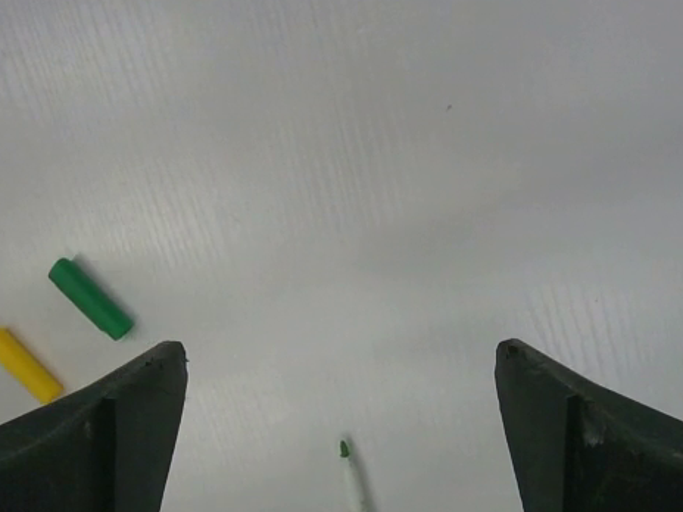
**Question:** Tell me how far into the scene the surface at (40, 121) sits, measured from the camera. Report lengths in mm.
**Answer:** 248 mm

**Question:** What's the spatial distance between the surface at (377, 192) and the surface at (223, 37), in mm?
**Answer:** 86 mm

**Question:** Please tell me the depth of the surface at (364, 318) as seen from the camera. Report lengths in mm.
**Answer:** 244 mm

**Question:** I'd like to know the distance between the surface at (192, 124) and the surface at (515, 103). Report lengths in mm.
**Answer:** 128 mm

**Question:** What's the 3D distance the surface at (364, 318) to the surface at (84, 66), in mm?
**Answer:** 155 mm

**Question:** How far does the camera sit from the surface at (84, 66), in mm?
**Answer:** 241 mm

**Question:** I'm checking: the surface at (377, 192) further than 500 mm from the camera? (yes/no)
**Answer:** No

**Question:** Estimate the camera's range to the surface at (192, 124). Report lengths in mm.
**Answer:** 239 mm

